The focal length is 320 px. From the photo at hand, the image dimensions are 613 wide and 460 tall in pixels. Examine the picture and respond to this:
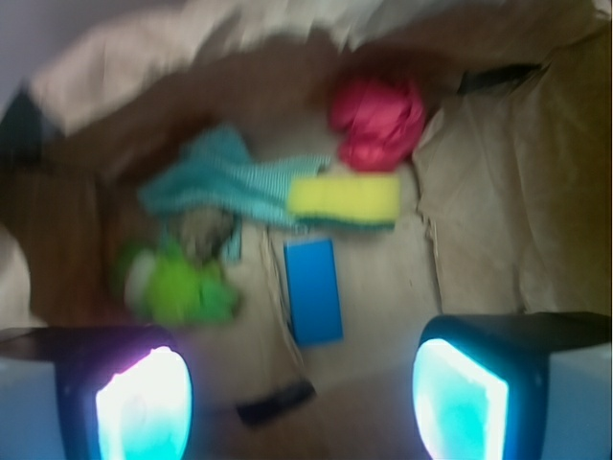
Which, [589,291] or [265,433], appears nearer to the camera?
[589,291]

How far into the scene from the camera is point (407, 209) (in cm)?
20.7

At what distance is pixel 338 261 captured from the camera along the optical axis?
0.209 meters

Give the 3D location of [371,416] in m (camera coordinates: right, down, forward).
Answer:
(0.050, 0.114, 0.194)

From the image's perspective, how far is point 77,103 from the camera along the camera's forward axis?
0.099m

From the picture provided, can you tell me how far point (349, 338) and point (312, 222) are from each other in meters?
0.080

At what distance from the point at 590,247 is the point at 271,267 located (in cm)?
17.2

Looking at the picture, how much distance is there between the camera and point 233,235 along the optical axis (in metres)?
0.196

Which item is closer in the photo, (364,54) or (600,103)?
(600,103)

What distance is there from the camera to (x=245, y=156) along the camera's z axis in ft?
0.578

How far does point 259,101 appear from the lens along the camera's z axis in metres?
0.181

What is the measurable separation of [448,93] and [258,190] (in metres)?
0.140

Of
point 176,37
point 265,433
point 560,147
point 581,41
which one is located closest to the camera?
point 176,37

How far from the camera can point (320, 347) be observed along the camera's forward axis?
0.670ft

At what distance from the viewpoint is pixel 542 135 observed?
0.504 feet

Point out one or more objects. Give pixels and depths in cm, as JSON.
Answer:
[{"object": "green sponge", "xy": [345, 199], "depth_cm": 16.1}, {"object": "blue block", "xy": [314, 290], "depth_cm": 19.0}, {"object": "lime-green plush toy", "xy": [177, 283], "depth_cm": 17.6}, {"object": "brown paper bag", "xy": [498, 192], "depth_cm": 20.2}, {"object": "teal cloth", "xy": [225, 182], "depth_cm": 17.4}]

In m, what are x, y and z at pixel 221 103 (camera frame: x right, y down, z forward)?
(-0.038, -0.072, 0.172)

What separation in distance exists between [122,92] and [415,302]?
0.644ft
